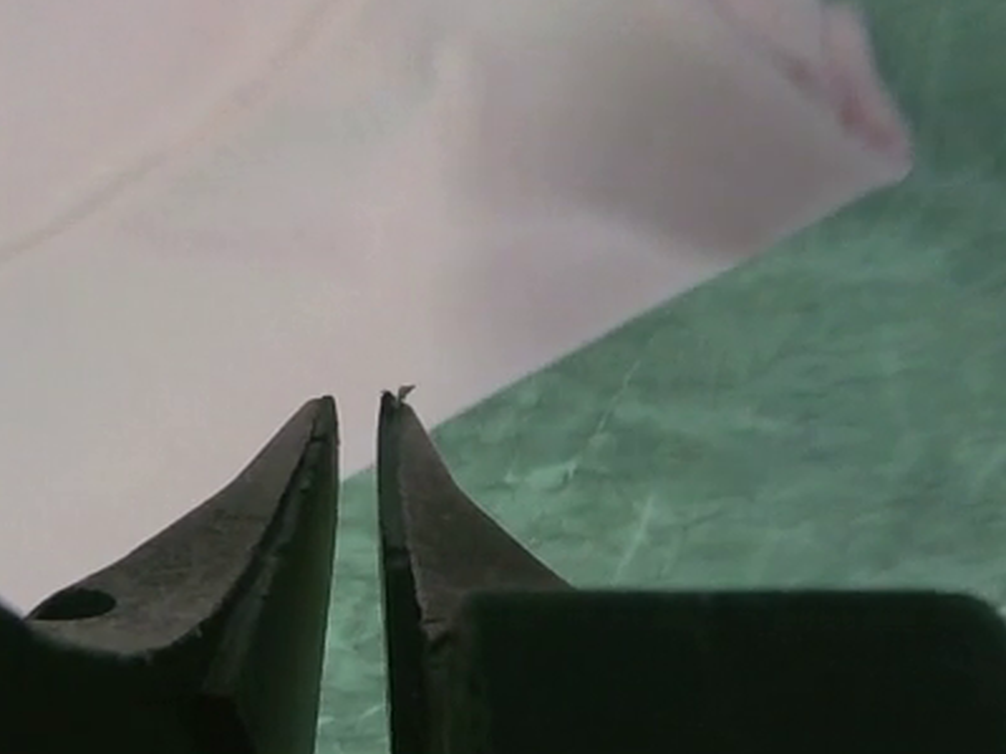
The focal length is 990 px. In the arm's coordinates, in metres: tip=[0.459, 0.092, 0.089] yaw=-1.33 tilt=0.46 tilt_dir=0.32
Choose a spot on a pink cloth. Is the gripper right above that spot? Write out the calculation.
Pink cloth: pixel (81, 87)
Going straight down, the gripper lands at: (381, 260)
Error right in the picture ≈ -0.059 m
Error up in the picture ≈ 0.037 m
Picture right, in the arm's axes = (cos(yaw), sin(yaw)) = (cos(-1.33), sin(-1.33)) = (0.238, -0.971)
Picture up, in the arm's axes = (-sin(yaw), cos(yaw)) = (0.971, 0.238)
Move = error right × picture right + error up × picture up = -0.059 × (0.238, -0.971) + 0.037 × (0.971, 0.238) = (0.022, 0.066) m
Goal = tip + move = (0.459, 0.092) + (0.022, 0.066) = (0.481, 0.158) m
Distance to move = √(0.022² + 0.066²) = 0.070 m
Lined up (within 0.02 m)? 0.070 ≥ 0.02, so no
